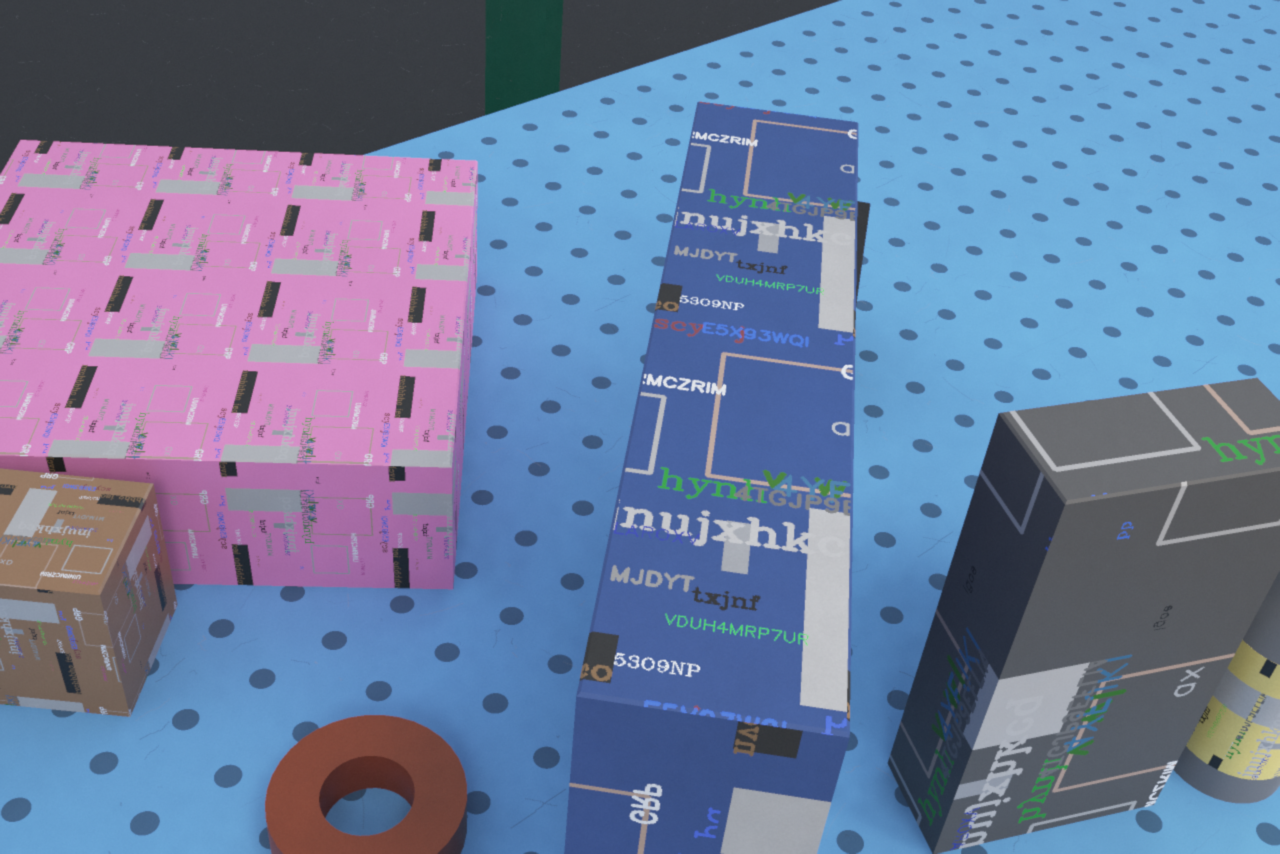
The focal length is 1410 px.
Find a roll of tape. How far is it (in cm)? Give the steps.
Pixel: (366, 765)
Edge pixels: (269, 784), (466, 784)
Apparent size = 466 - 269 = 197 px
Actual size ≈ 6.6 cm
Distance = focal length * actual size / apparent size = 1410 * 6.6 / 197 = 47.2 cm
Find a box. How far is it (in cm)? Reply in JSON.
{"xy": [1090, 608], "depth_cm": 42.5}
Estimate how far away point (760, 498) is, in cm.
33.9
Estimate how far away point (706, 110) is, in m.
0.486
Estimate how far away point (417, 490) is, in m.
0.540
